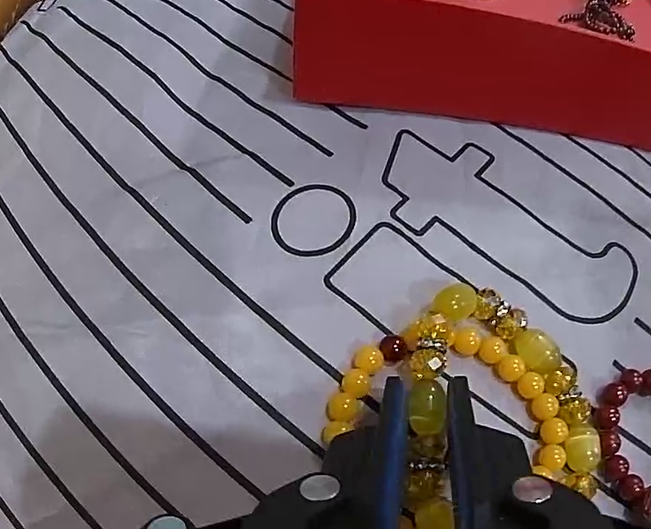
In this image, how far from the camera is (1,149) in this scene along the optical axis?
6.33 inches

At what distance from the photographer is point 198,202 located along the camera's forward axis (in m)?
0.153

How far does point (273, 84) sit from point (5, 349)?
13.1 centimetres

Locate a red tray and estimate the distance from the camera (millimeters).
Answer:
(508, 81), 157 millimeters

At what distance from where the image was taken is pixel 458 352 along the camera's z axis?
5.21 inches

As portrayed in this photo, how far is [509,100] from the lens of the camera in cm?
16.4

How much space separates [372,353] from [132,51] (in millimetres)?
158

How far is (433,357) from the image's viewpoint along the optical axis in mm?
127

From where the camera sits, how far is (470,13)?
135 millimetres

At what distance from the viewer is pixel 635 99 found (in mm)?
153

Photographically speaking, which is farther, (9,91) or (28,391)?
(9,91)

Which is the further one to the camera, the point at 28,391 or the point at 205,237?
the point at 205,237

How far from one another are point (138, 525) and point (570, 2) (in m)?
0.311

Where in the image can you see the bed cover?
[139,261]

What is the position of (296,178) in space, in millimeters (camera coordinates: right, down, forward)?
(-10, -27, 160)

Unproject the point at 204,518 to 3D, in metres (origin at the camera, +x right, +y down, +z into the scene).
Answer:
(-0.032, 0.061, 0.109)

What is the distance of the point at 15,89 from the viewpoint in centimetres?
17.6

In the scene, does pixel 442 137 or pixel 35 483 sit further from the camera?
pixel 442 137

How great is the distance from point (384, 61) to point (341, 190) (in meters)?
0.045
